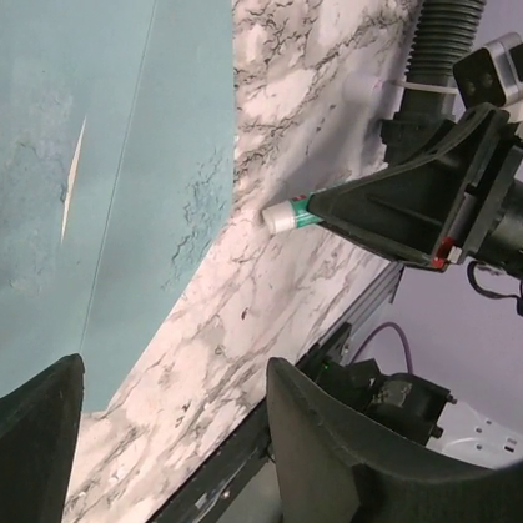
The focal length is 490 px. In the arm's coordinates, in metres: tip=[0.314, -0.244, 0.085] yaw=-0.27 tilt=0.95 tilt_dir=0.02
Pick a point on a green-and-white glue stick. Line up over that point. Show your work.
Green-and-white glue stick: pixel (282, 217)
Spot straight below the gripper: (29, 290)
Error right in the picture ≈ 0.183 m
Error up in the picture ≈ -0.040 m, ignoring height (the point only appears above the landing spot because of the viewpoint)
Picture right, in the arm's axes = (cos(yaw), sin(yaw)) = (cos(-0.27), sin(-0.27)) = (0.964, -0.267)
Picture up, in the arm's axes = (-sin(yaw), cos(yaw)) = (0.267, 0.964)
Move = error right × picture right + error up × picture up = 0.183 × (0.964, -0.267) + (-0.040) × (0.267, 0.964) = (0.166, -0.087) m
Target = tip + move = (0.314, -0.244) + (0.166, -0.087) = (0.480, -0.331) m
Distance to move = √(0.166² + (-0.087)²) = 0.187 m
Already lined up (within 0.02 m)? 0.187 ≥ 0.02, so no
